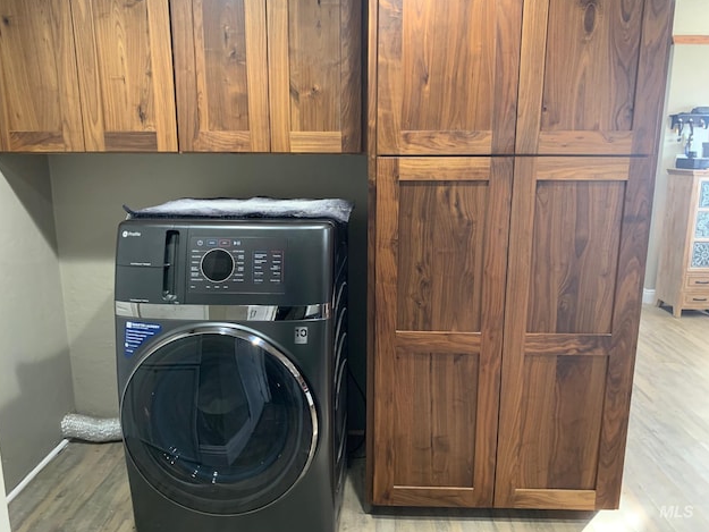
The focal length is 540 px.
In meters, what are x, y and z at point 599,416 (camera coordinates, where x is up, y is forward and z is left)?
(-0.49, 1.75, -0.79)

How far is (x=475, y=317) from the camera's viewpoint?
169cm

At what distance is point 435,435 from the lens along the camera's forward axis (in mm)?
1787

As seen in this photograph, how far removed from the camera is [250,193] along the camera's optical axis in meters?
2.23

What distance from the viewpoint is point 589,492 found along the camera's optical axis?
1.81 metres

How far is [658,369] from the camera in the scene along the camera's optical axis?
3.16 meters

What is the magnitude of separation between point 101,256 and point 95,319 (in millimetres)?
284

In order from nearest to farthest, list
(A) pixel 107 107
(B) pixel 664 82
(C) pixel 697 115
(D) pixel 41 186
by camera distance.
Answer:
1. (B) pixel 664 82
2. (A) pixel 107 107
3. (D) pixel 41 186
4. (C) pixel 697 115

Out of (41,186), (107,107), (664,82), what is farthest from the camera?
(41,186)

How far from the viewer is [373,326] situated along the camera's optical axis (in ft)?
5.64

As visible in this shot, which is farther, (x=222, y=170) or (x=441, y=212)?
(x=222, y=170)

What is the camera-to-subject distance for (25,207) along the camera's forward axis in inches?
82.8

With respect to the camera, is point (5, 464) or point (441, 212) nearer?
point (441, 212)

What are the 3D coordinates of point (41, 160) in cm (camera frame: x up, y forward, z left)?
(43, 219, 126)

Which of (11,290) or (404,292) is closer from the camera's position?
(404,292)

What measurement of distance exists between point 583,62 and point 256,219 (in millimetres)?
1043

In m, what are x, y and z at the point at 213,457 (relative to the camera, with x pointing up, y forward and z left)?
(-0.58, 1.63, 0.42)

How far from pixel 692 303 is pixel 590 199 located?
322 centimetres

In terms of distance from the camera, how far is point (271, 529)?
1660 millimetres

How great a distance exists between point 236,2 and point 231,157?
62cm

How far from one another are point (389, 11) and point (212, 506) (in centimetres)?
154

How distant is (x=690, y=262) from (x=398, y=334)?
342 centimetres

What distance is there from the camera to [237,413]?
1.60 metres
